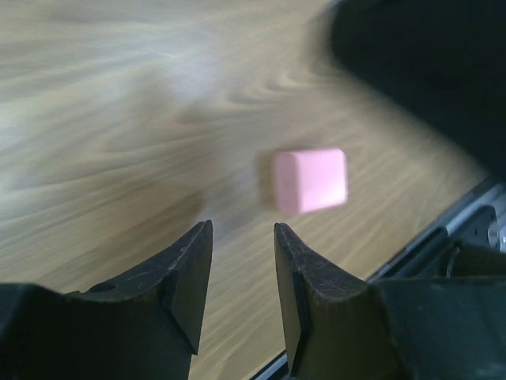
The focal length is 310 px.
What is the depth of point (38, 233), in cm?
15.0
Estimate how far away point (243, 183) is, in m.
0.20
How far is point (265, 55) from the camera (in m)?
0.20
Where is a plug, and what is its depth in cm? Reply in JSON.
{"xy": [310, 180], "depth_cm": 19.5}
